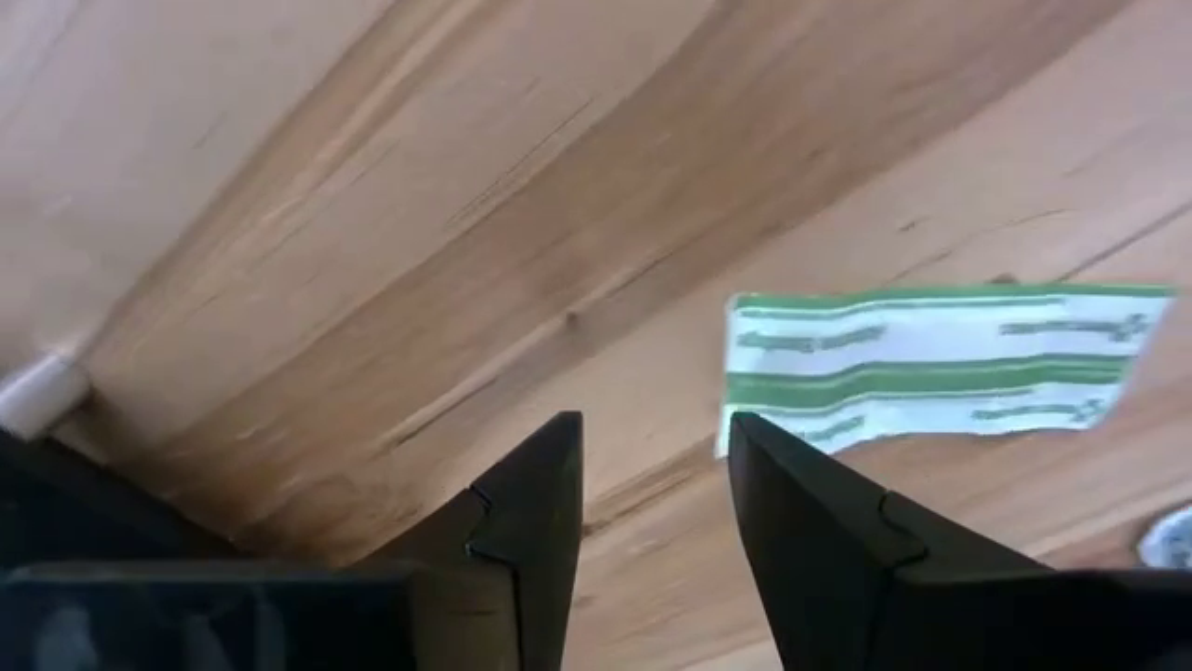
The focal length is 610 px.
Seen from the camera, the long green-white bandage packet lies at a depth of 124 millimeters.
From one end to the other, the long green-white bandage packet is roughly 86 millimeters.
